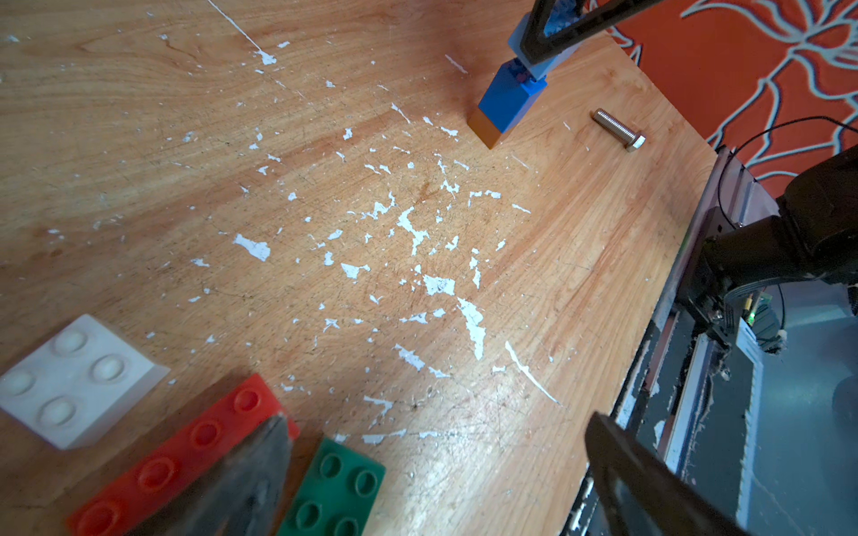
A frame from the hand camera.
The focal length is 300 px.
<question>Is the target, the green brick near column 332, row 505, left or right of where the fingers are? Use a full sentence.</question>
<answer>The green brick near column 332, row 505 lies to the gripper's left.</answer>
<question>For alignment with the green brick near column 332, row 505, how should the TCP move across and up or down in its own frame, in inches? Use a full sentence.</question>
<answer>Aligning the claw with the green brick near column 332, row 505 in the gripper's own frame takes 1.7 inches to the left and 2.2 inches down.</answer>
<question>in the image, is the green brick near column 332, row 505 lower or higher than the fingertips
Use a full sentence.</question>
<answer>The green brick near column 332, row 505 is lower in the image.</answer>
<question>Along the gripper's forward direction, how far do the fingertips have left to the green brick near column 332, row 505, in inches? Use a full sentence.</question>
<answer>Projected onto the approach axis, the distance from the fingertips to the green brick near column 332, row 505 comes to 0.3 inches.</answer>
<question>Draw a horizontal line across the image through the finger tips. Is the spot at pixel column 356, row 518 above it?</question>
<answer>No.</answer>
